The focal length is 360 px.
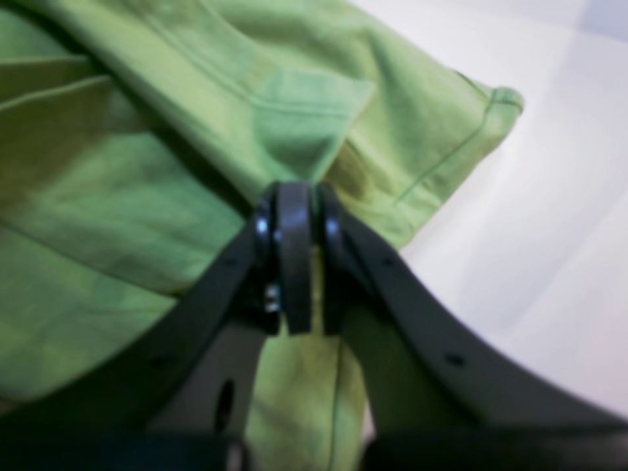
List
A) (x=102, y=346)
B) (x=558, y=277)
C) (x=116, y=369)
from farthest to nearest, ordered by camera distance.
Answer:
(x=558, y=277) → (x=102, y=346) → (x=116, y=369)

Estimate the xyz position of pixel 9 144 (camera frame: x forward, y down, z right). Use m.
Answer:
(0.114, -0.029, -0.099)

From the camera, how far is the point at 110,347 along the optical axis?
0.126m

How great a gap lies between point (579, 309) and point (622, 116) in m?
0.130

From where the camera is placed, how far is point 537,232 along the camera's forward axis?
0.723 ft

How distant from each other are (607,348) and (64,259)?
342 mm

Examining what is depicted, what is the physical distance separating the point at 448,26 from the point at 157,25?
13.7 cm

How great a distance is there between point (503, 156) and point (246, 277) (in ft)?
0.592

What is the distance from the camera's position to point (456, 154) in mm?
150

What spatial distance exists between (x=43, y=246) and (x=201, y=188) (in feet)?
0.186

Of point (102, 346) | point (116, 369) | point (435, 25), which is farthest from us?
point (435, 25)

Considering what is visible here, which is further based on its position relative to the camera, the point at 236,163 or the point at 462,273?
the point at 462,273

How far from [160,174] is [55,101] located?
1.52 inches

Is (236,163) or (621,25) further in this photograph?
(621,25)

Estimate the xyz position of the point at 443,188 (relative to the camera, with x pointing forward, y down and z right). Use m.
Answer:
(0.155, -0.020, 0.056)

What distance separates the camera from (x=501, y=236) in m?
0.211

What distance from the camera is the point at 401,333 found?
65 mm

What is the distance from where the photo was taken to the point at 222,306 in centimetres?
7.1

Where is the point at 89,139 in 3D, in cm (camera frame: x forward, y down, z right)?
(12.4, -3.4, -7.8)

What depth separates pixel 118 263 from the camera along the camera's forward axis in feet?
0.419

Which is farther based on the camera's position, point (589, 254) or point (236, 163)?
point (589, 254)

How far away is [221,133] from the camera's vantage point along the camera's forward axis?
0.126 m

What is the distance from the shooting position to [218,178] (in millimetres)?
137
